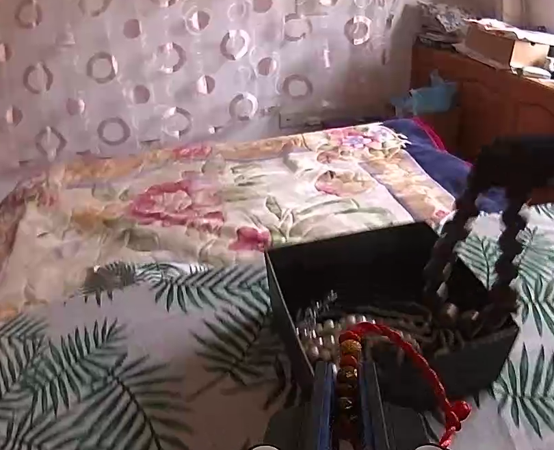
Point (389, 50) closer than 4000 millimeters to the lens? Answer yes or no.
yes
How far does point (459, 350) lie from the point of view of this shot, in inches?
8.0
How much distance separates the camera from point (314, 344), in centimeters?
26.5
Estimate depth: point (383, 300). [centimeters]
31.2
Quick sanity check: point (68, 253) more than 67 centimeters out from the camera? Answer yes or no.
yes
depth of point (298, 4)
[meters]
1.864
